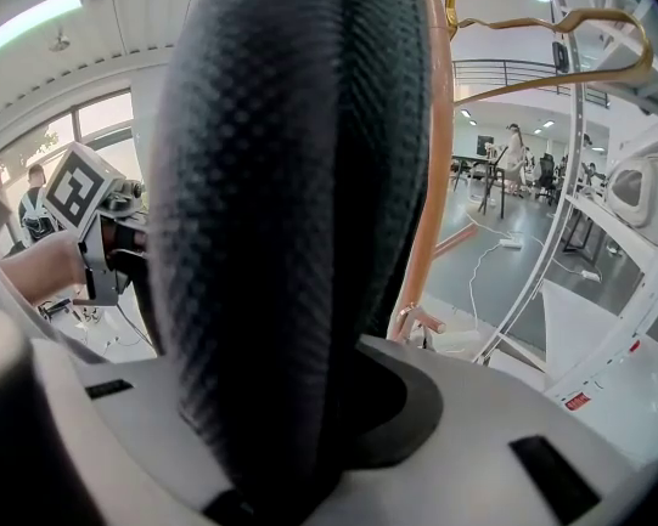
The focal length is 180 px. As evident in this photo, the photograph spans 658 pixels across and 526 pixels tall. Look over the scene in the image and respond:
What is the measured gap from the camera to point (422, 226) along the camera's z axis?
236 millimetres

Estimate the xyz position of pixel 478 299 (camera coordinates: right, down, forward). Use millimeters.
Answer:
(913, 238, 960)

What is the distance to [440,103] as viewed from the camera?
0.490 feet

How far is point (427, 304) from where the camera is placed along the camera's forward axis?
3.521 ft

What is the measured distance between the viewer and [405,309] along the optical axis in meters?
0.313

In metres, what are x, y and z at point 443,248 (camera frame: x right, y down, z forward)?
(0.176, -0.020, 0.260)

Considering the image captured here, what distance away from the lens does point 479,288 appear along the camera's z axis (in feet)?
3.367

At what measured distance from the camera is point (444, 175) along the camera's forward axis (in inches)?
7.73

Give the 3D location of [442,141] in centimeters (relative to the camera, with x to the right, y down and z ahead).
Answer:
(13.9, -14.2, 17.5)

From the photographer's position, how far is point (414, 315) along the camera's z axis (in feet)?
0.993

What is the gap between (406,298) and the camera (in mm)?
306

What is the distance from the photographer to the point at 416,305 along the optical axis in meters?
0.308

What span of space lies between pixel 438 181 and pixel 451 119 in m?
0.078

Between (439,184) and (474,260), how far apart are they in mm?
1475
